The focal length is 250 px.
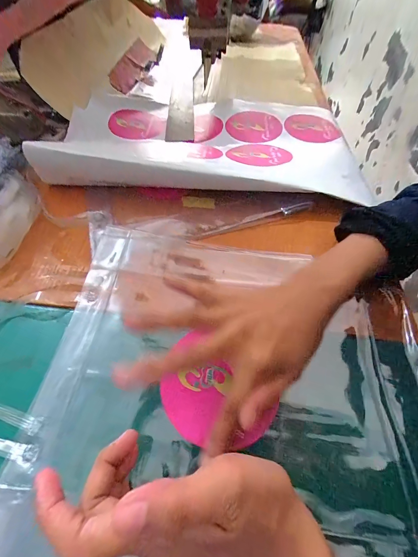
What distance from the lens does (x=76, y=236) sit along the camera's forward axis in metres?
0.29

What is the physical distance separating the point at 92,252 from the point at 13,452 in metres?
0.18

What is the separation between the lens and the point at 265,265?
28.1cm

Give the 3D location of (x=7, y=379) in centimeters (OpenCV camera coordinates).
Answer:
(-16.5, 8.2, 20.7)

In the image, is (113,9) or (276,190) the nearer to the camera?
(276,190)

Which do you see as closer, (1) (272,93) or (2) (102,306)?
(2) (102,306)

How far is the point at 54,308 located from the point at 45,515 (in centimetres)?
17.1

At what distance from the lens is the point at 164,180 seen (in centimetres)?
32.3

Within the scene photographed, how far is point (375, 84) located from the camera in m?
1.05

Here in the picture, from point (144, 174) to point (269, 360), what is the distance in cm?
26.6

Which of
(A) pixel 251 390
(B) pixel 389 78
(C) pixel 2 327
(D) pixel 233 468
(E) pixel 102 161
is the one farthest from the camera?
(B) pixel 389 78

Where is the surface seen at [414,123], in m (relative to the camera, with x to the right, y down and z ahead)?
(0.737, -0.554, 0.906)

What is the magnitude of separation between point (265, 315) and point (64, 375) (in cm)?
17.4

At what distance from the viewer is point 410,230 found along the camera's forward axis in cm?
26.0

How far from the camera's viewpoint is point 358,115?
118.7 cm

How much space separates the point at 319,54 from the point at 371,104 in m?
0.49

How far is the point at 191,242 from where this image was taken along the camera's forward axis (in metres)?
0.29

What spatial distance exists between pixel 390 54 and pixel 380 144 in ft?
0.97

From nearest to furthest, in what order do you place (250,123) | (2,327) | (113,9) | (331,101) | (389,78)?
(2,327)
(250,123)
(113,9)
(389,78)
(331,101)

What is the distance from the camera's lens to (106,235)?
0.29m

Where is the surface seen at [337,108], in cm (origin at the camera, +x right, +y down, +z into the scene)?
(83.6, -111.2, 165.2)

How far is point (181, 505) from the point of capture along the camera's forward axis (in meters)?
0.10

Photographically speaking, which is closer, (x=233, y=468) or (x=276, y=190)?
(x=233, y=468)
